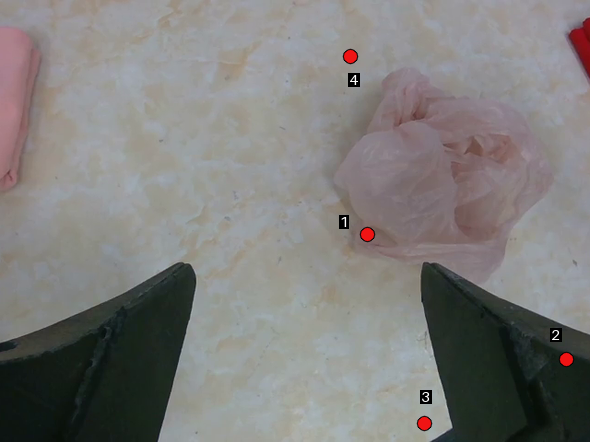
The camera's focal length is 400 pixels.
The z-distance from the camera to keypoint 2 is 67 millimeters.
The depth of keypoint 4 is 462 millimeters.
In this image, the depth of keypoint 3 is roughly 397 millimeters.
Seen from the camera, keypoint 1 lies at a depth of 409 millimeters.
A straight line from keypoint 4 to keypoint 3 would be 408 millimeters long.
